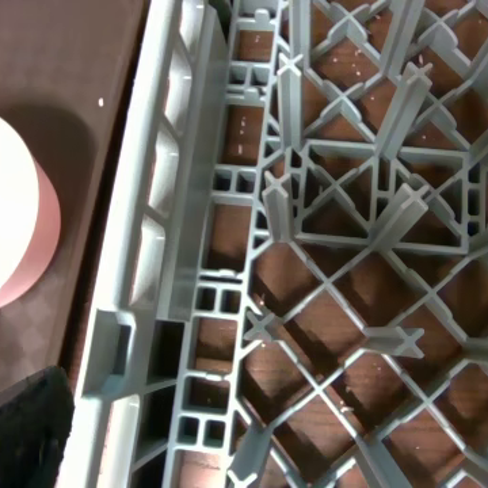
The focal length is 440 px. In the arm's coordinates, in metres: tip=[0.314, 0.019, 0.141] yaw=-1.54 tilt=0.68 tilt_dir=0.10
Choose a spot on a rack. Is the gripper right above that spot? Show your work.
Rack: at (392, 231)
Going straight down, the gripper lands at: (293, 373)
Error right in the image ≈ 0.046 m
Error up in the image ≈ 0.064 m
Image right, in the arm's axes = (cos(yaw), sin(yaw)) = (cos(-1.54), sin(-1.54)) = (0.031, -1.000)
Image up, in the arm's axes = (-sin(yaw), cos(yaw)) = (1.000, 0.031)
Move = error right · image right + error up · image up = 0.046 · (0.031, -1.000) + 0.064 · (1.000, 0.031) = (0.065, -0.044) m
Goal = tip + move = (0.314, 0.019) + (0.065, -0.044) = (0.379, -0.025) m
Length of the move = √(0.065² + (-0.044)²) = 0.078 m
Lined up (within 0.02 m)? 0.078 ≥ 0.02, so no
